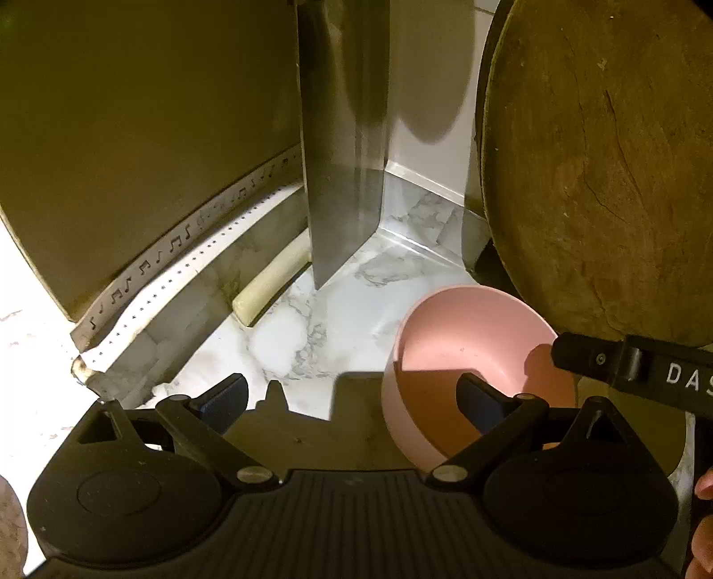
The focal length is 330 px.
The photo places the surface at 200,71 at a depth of 4 inches.
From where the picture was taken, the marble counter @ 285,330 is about 8 inches away.
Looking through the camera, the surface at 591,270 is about 7 inches away.
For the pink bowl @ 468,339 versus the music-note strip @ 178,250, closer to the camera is the music-note strip.
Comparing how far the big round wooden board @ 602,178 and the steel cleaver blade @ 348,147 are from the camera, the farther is the steel cleaver blade.
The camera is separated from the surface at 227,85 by 5 inches.
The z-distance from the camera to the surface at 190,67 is 4 inches.
